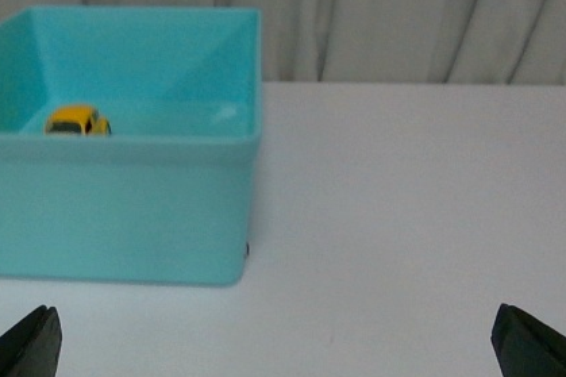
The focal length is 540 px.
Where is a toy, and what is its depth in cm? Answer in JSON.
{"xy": [77, 118], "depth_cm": 49.6}
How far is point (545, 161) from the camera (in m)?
0.528
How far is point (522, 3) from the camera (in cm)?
59.6
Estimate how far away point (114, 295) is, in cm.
34.8
